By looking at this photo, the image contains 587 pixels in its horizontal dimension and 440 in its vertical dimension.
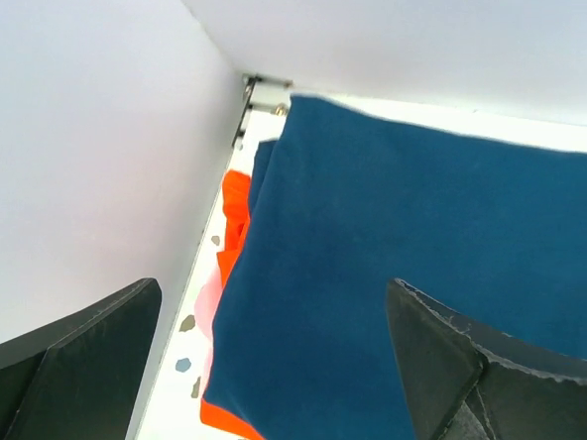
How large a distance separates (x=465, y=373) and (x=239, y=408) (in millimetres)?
186

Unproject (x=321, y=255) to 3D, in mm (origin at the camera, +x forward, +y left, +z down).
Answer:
(245, -18, 22)

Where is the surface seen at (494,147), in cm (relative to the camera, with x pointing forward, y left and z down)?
(24.2, -12.6, -4.6)

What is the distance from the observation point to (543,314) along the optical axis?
200 millimetres

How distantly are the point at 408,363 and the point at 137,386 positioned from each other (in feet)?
0.287

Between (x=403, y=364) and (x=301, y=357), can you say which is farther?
(x=301, y=357)

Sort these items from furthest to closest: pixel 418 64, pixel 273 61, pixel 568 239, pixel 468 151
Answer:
pixel 273 61 → pixel 418 64 → pixel 468 151 → pixel 568 239

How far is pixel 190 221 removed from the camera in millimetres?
365

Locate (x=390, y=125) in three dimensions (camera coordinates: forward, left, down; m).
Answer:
(0.263, -0.066, -0.064)

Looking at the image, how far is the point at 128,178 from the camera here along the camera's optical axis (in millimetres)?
290

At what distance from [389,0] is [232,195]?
16.4cm

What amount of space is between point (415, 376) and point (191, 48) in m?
0.305

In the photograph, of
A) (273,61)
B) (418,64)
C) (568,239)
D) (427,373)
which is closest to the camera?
(427,373)

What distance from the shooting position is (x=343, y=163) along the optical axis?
0.261 meters

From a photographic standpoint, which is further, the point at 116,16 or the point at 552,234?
the point at 116,16

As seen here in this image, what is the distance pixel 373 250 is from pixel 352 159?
0.065 m

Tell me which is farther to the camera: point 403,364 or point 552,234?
point 552,234

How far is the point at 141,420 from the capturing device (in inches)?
13.06

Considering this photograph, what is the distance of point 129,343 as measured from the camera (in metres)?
0.118

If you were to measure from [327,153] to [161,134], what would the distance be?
14.0 centimetres

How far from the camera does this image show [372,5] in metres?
0.233

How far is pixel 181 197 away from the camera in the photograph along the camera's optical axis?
13.81 inches

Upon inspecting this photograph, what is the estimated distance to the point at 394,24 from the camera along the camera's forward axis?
0.797ft
